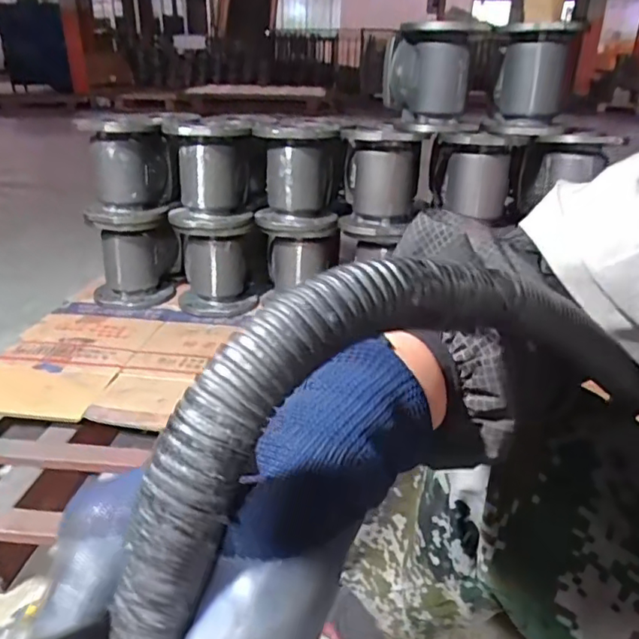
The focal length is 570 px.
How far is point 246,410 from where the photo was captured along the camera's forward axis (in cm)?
13.0

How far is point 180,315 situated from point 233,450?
116.0 centimetres

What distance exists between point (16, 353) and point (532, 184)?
1.094 meters

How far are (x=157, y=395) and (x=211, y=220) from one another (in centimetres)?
38.3

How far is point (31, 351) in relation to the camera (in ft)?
3.519

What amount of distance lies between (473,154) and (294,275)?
45.2cm

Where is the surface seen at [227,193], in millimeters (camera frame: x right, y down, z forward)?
(-192, -263, 1181)

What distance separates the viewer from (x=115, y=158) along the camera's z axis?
1.118 m

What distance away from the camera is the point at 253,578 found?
136 millimetres

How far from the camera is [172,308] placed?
1273mm

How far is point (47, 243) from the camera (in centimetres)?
195.6

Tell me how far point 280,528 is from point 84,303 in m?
1.233

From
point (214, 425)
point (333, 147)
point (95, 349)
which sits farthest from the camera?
point (333, 147)

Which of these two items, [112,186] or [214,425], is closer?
[214,425]

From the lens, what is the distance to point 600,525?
33.3 centimetres

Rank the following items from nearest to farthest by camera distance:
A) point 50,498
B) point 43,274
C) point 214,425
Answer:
point 214,425 → point 50,498 → point 43,274

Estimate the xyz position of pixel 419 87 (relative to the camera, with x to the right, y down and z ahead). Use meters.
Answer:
(0.210, -0.490, 1.196)

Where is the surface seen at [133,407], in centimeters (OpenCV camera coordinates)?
(-30.5, 14.5, 92.9)

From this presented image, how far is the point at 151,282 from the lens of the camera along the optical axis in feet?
4.230

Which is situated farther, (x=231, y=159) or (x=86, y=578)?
(x=231, y=159)

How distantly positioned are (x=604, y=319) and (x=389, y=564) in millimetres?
369

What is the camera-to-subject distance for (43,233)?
6.768ft

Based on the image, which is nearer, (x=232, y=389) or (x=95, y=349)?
(x=232, y=389)
